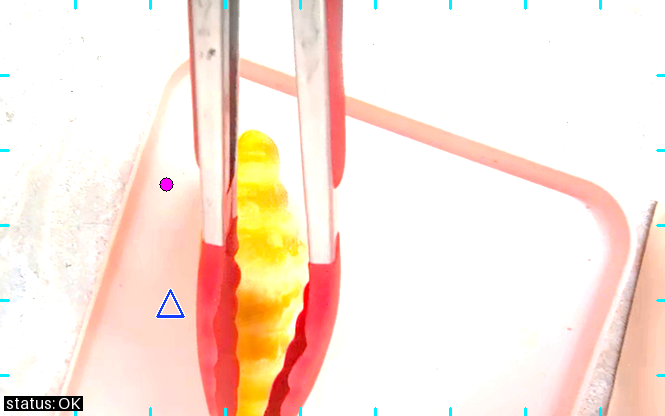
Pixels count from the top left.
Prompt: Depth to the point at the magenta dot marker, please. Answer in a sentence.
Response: The range from the camera to the point at the magenta dot marker is 0.234 m.

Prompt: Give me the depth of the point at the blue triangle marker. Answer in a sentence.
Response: The point at the blue triangle marker is at a depth of 0.236 m.

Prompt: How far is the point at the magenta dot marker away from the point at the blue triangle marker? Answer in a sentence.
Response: distance from the point at the magenta dot marker to the point at the blue triangle marker is roughly 0.067 m

